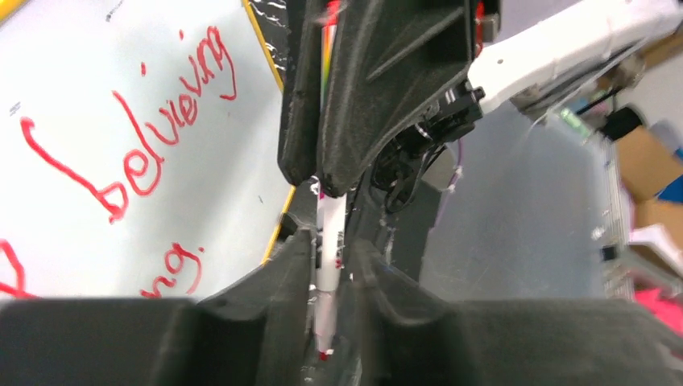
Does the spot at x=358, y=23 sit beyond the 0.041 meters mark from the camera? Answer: Yes
